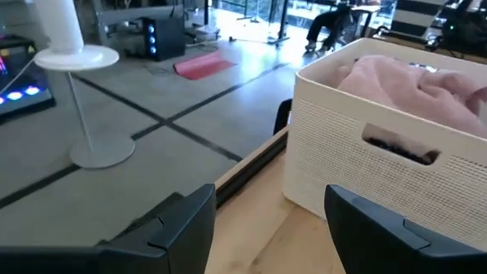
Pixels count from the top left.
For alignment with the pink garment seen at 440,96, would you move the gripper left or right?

To grasp the pink garment seen at 440,96, the jaws have to slide right.

